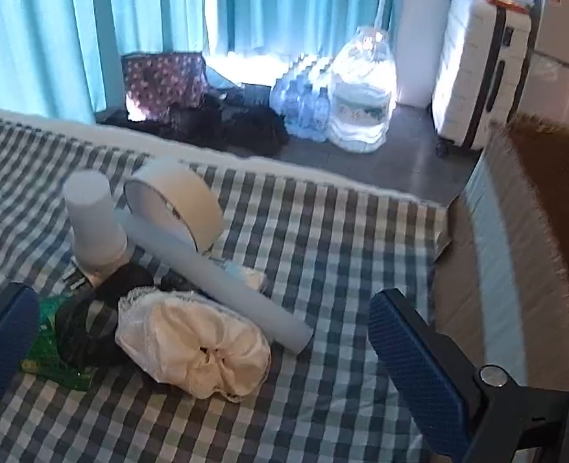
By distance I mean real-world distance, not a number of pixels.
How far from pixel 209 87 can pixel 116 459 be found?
63.80 inches

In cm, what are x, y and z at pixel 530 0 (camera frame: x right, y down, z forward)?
(94.7, -75.7, 107.5)

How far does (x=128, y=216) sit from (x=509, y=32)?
1423 mm

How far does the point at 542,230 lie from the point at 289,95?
4.606 ft

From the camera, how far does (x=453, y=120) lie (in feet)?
4.74

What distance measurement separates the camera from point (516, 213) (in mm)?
170

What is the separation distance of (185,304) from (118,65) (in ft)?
4.35

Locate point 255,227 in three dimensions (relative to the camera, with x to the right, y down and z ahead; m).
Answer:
(-0.024, -0.003, 0.333)

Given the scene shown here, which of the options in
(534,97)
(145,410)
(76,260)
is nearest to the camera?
(145,410)

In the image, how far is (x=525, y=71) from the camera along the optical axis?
122.7cm

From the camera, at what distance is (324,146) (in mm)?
1518

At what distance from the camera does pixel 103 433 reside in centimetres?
21.1

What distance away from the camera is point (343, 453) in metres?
0.22

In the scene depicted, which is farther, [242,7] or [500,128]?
[242,7]

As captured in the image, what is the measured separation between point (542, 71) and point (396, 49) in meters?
0.72

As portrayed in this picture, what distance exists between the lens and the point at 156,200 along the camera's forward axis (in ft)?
0.98

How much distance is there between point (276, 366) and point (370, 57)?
1.28m

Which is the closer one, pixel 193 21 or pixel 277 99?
pixel 277 99

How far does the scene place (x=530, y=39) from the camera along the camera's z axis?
1.14 meters

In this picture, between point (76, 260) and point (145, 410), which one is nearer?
point (145, 410)

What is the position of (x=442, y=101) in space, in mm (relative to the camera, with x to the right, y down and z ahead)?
(666, -498, 1499)

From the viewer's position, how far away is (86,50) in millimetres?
1072

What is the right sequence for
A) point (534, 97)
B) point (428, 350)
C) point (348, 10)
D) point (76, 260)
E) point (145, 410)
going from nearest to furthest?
point (428, 350) < point (145, 410) < point (76, 260) < point (534, 97) < point (348, 10)
